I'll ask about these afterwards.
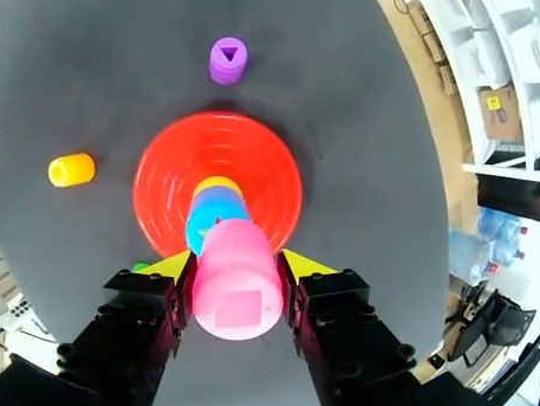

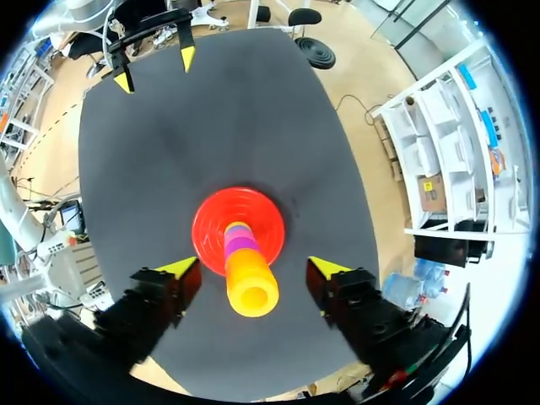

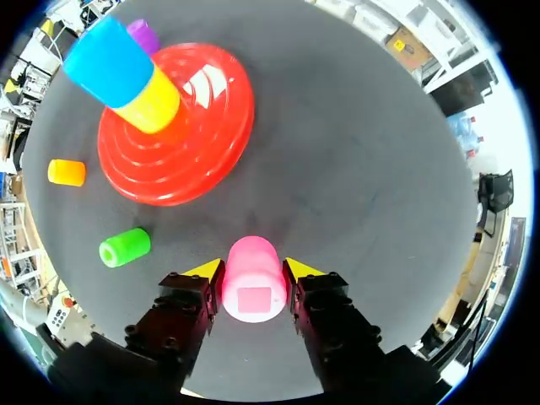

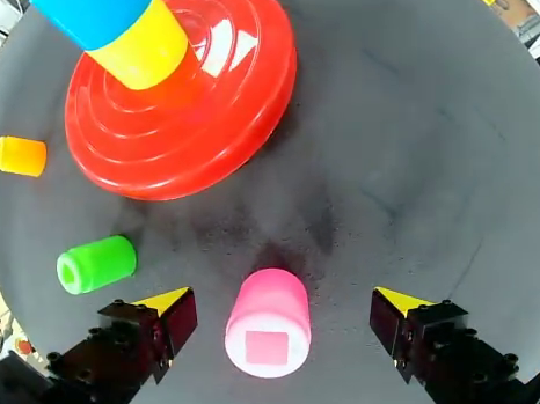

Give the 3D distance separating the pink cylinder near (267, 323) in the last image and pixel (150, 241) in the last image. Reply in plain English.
Taking depth into account, the pink cylinder near (267, 323) in the last image and pixel (150, 241) in the last image are 3.8 inches apart.
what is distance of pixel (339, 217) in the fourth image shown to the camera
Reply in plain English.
From the look of it, pixel (339, 217) in the fourth image shown is 5.2 inches from the camera.
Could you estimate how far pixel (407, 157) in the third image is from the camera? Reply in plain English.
The image puts pixel (407, 157) in the third image at a depth of 6.0 inches.
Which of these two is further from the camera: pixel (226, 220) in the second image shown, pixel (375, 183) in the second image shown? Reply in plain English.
Of pixel (226, 220) in the second image shown and pixel (375, 183) in the second image shown, the one sitting further away is pixel (375, 183) in the second image shown.
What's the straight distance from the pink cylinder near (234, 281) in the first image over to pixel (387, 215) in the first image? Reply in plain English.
A straight line from the pink cylinder near (234, 281) in the first image to pixel (387, 215) in the first image would be 10.5 inches long.
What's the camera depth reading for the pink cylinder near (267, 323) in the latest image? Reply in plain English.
The estimated depth of the pink cylinder near (267, 323) in the latest image from the camera is 3.2 inches.
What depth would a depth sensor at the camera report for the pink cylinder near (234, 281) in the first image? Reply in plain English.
Looking through the camera, the pink cylinder near (234, 281) in the first image is about 3.5 inches away.
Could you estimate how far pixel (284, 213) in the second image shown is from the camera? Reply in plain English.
Relative to the camera, pixel (284, 213) in the second image shown sits at a depth of 13.5 inches.
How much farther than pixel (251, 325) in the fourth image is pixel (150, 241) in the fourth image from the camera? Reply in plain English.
The depth of pixel (150, 241) in the fourth image minus the depth of pixel (251, 325) in the fourth image comes out to 2.4 inches.
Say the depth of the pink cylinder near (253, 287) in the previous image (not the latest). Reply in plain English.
The camera sees the pink cylinder near (253, 287) in the previous image (not the latest) at a depth of 3.3 inches.
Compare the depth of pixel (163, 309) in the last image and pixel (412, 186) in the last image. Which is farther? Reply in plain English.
Between pixel (163, 309) in the last image and pixel (412, 186) in the last image, the one lying at greater depth is pixel (412, 186) in the last image.
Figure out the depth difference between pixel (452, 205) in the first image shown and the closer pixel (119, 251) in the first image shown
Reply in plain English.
Behind pixel (119, 251) in the first image shown, at a greater camera distance, sits pixel (452, 205) in the first image shown, by 39.5 inches.
